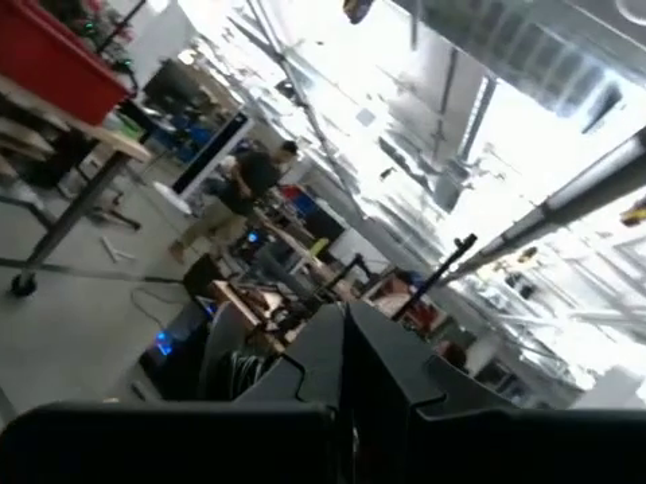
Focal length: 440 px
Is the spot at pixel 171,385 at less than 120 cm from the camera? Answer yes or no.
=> no
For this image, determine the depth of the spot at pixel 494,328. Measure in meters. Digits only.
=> 5.212
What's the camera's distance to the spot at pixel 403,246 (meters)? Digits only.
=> 5.213
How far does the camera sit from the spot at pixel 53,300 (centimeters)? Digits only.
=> 230.5
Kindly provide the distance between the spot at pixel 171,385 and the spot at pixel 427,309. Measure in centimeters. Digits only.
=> 355.0
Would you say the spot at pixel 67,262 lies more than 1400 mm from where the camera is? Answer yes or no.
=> yes
